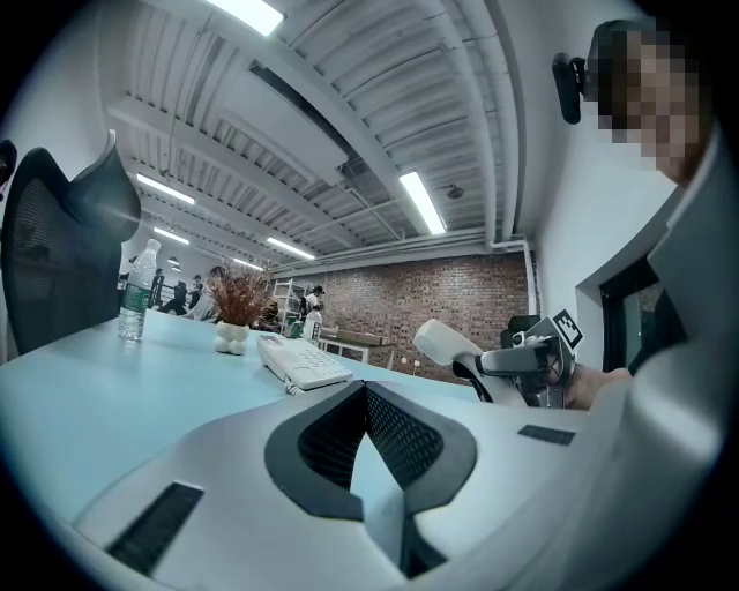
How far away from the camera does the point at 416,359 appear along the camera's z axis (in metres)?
3.431

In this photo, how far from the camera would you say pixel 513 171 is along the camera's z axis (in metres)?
1.346

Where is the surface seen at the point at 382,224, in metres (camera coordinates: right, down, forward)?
(0.253, -1.444, 3.412)

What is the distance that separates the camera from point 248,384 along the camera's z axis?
0.868 feet

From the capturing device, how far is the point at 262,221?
3616 millimetres

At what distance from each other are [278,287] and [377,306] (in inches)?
129.25

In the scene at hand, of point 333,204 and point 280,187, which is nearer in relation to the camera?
point 280,187

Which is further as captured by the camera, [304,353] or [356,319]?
[356,319]

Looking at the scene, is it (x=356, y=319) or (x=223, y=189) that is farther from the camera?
(x=356, y=319)

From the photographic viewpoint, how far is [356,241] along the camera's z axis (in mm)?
4162

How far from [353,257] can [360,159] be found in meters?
2.576

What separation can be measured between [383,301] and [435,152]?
10.186 feet

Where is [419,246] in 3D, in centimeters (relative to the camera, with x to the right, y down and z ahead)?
(101.5, -100.0, 344.4)

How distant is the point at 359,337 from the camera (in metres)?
1.866

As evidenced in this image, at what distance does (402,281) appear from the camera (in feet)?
13.126

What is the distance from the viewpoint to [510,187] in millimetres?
1561

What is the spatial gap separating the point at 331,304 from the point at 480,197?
428.3cm

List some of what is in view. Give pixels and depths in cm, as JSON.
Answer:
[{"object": "handset", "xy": [446, 345], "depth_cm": 19.5}]
